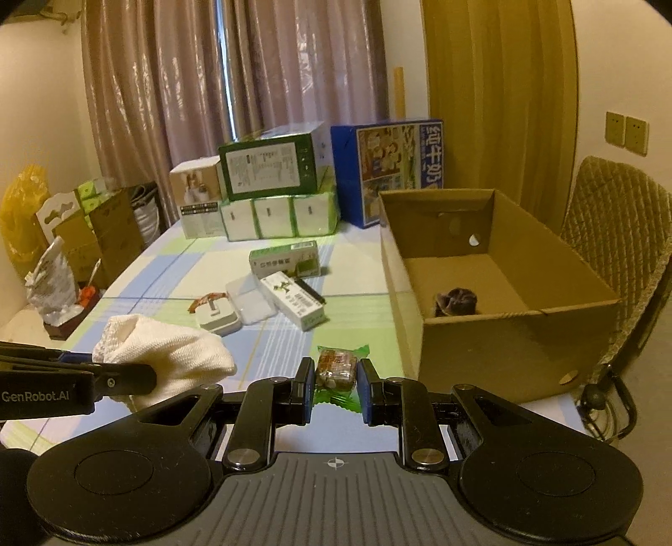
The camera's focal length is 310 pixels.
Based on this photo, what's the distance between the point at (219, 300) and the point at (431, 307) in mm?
324
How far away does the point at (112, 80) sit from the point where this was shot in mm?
1245
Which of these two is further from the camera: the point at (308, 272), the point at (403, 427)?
point at (308, 272)
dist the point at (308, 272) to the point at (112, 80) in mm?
1967
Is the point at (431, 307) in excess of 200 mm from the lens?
Yep
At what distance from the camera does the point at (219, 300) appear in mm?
471
